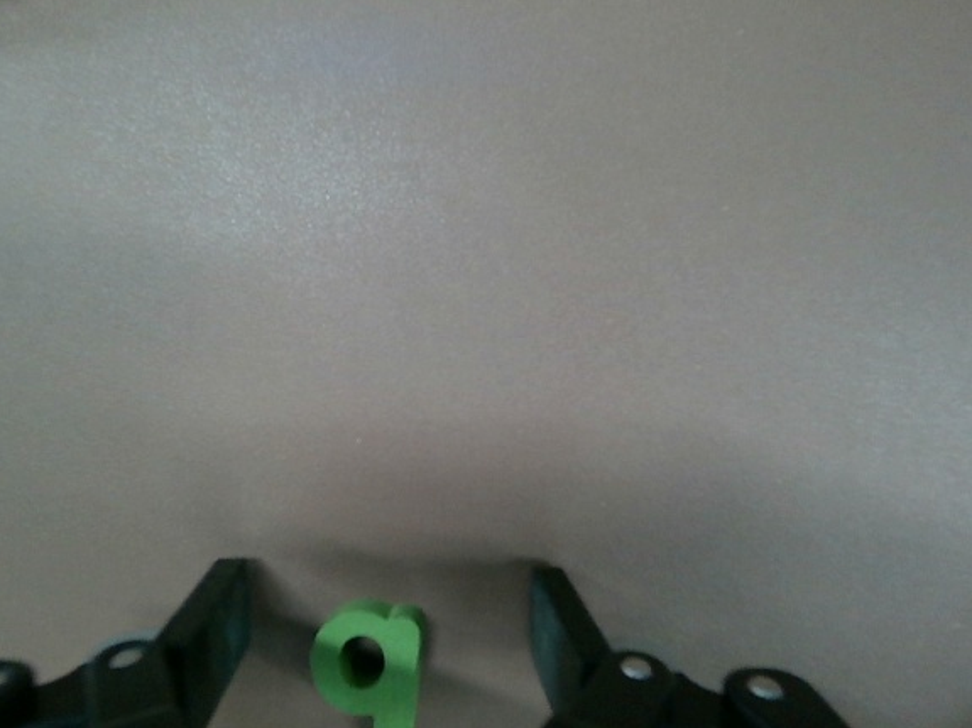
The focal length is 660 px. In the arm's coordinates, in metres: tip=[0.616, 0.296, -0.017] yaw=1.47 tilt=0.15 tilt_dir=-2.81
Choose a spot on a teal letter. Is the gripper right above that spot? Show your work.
Teal letter: pixel (367, 651)
Spot straight below the gripper: (394, 591)
Offset right in the image ≈ -0.005 m
Offset up in the image ≈ -0.011 m
Image right, in the arm's axes = (cos(yaw), sin(yaw)) = (cos(1.47), sin(1.47)) = (0.101, 0.995)
Image up, in the arm's axes = (-sin(yaw), cos(yaw)) = (-0.995, 0.101)
Move = offset right · image right + offset up · image up = -0.005 · (0.101, 0.995) + (-0.011) · (-0.995, 0.101) = (0.010, -0.006) m
New position = tip + move = (0.616, 0.296) + (0.010, -0.006) = (0.626, 0.290) m
Distance to move = √(0.010² + (-0.006)²) = 0.012 m
Lined up (within 0.02 m)? 0.012 < 0.02, so yes
